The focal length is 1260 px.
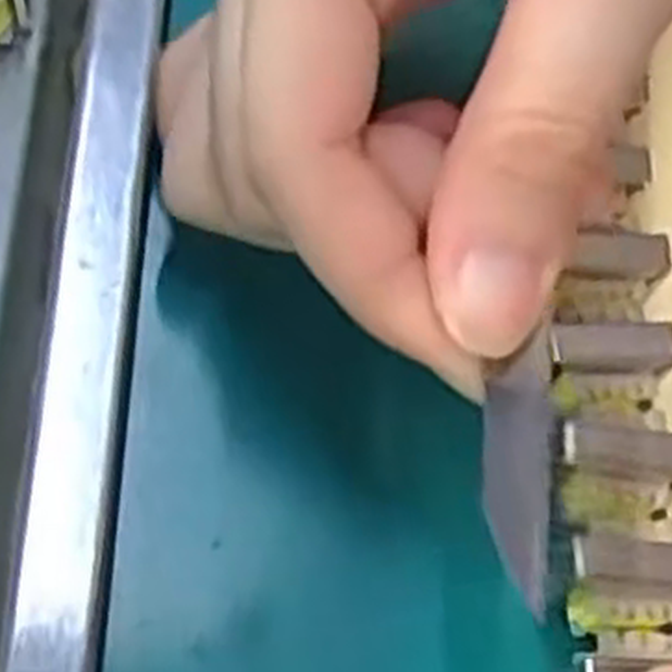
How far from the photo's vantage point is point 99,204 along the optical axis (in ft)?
0.667

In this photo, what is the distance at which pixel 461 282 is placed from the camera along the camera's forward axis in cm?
17.3

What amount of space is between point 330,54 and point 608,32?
1.39 inches

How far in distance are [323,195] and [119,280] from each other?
0.041 metres

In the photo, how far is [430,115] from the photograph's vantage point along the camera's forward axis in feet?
0.647

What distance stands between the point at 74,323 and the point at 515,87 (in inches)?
2.88

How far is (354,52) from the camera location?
0.557ft

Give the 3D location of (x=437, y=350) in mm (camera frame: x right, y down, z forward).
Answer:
(13, 2, 176)

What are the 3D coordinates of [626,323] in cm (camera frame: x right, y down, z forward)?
(4.5, -0.2, 20.8)

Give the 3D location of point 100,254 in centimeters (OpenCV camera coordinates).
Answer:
(-3.8, -1.3, 19.9)

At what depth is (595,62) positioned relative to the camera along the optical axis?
6.72 inches

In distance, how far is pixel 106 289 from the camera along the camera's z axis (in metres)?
0.195

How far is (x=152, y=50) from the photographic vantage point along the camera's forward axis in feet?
0.714

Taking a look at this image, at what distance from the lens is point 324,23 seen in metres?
0.166

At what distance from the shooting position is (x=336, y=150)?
17.2 centimetres
